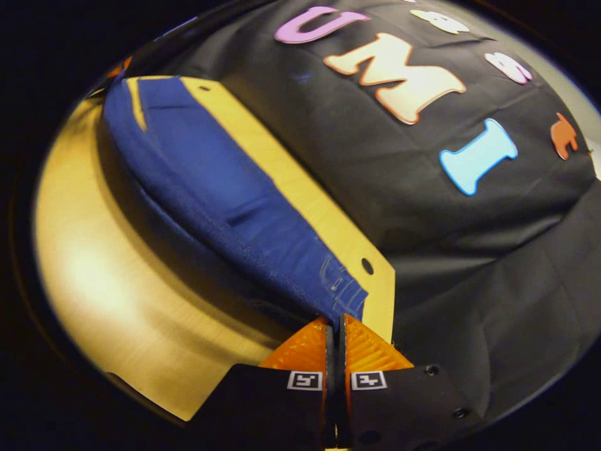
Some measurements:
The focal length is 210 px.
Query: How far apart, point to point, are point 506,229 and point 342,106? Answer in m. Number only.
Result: 0.715
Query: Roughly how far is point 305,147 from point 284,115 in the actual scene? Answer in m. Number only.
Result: 0.135
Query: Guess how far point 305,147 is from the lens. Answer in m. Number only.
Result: 0.546
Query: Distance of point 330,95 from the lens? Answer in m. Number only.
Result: 0.428
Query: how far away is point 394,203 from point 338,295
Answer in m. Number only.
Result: 0.353
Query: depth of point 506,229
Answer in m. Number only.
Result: 0.414
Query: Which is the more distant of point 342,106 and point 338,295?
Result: point 342,106
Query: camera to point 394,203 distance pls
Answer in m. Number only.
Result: 0.529
